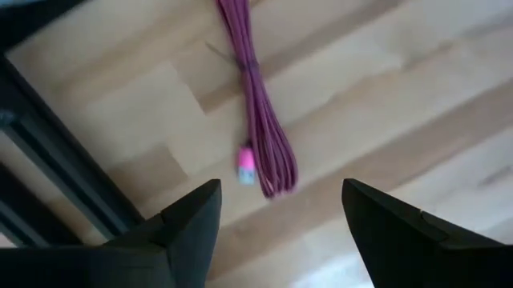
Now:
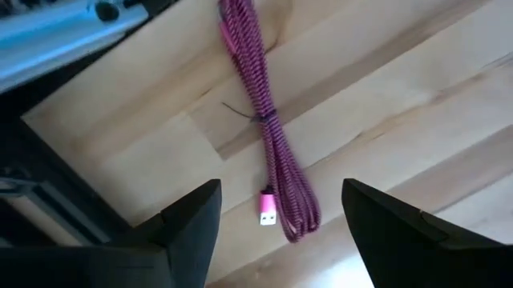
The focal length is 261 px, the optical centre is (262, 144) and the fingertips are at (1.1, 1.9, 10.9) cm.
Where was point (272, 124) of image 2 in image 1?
[254, 75]
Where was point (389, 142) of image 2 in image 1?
[363, 105]
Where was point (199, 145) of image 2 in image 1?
[181, 96]
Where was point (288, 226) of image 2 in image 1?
[267, 186]
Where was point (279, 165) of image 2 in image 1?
[259, 120]
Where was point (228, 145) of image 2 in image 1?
[210, 95]
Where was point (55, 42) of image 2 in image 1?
out of view
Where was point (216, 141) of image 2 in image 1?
[198, 91]
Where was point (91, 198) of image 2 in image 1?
[71, 143]
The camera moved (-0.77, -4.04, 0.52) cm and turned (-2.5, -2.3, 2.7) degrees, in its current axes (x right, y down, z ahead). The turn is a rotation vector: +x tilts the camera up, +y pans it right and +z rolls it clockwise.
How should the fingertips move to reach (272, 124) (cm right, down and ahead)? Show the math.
In image 1: (254, 75)
Lens distortion: small
Corrected for the turn = (254, 75) rotated by (2.5, 2.3, -2.7) degrees = (261, 63)
Shift in y = 63 − 124 = -61 px
Pixels from centre = 63 − 144 = -81 px
Depth = (focal length × move down − pixels from centre × move ahead) / shift = (261 × (-4.04) − (-81) × 0.52) / (-61) = (-1054.44 − (-42.12)) / (-61) = -1012.32 / (-61) = 16.6 cm
Right of the camera = (x − centre x) × depth / focal length = (272 − 262) × 16.6 / 261 = 0.6 cm
Down from the camera = (y − centre y) × depth / focal length = (124 − 144) × 16.6 / 261 = -1.3 cm
From the fingertips = (right, down, depth) − fingertips = (0.6, -1.3, 16.6) − (1.1, 1.9, 10.9) = (-0.5, -3.2, 5.7) cm
Between the fingers? no
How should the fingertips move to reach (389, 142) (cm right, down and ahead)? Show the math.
In image 1: (363, 105)
Lens distortion: small
Corrected for the turn = (363, 105) rotated by (2.5, 2.3, -2.7) degrees = (374, 87)
Shift in y = 87 − 142 = -55 px
Pixels from centre = 87 − 144 = -57 px
Depth = (focal length × move down − pixels from centre × move ahead) / shift = (261 × (-4.04) − (-57) × 0.52) / (-55) = (-1054.44 − (-29.64)) / (-55) = -1024.8 / (-55) = 18.6 cm
Right of the camera = (x − centre x) × depth / focal length = (389 − 262) × 18.6 / 261 = 9.1 cm
Down from the camera = (y − centre y) × depth / focal length = (142 − 144) × 18.6 / 261 = -0.1 cm
From the fingertips = (right, down, depth) − fingertips = (9.1, -0.1, 18.6) − (1.1, 1.9, 10.9) = (8.0, -2.0, 7.7) cm
Between the fingers? no
